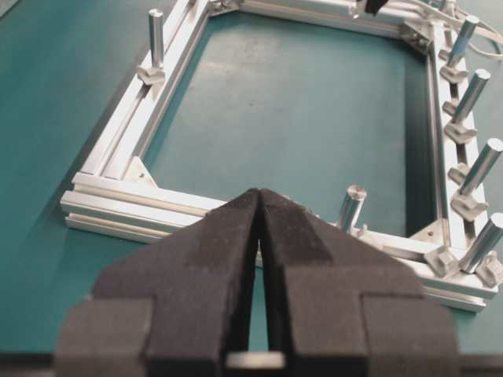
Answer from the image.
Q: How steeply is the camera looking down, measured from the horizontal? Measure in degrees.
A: 49
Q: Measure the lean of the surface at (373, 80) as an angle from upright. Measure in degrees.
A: 90
